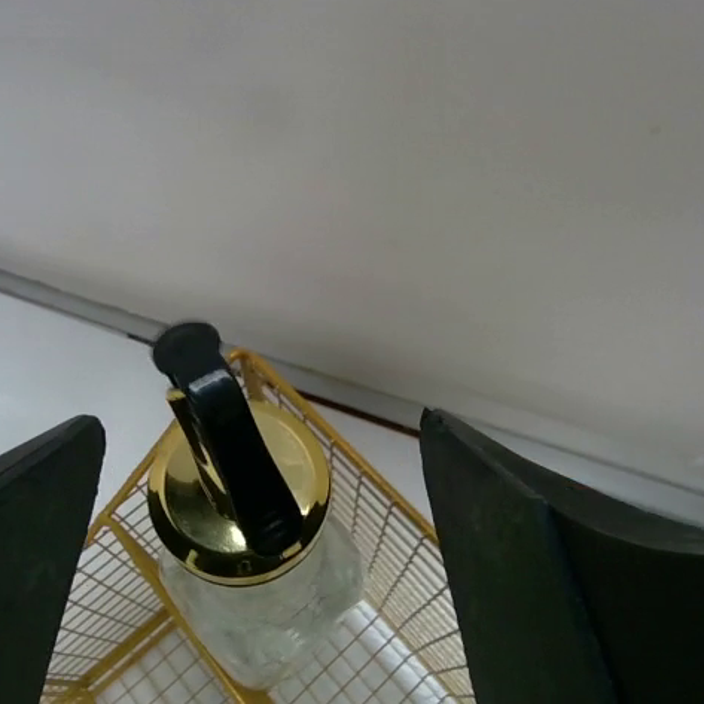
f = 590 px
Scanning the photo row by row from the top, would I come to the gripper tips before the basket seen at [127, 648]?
Yes.
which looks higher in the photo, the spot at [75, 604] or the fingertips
The fingertips are higher in the photo.
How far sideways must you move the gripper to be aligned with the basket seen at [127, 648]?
Probably 83 mm to the left.
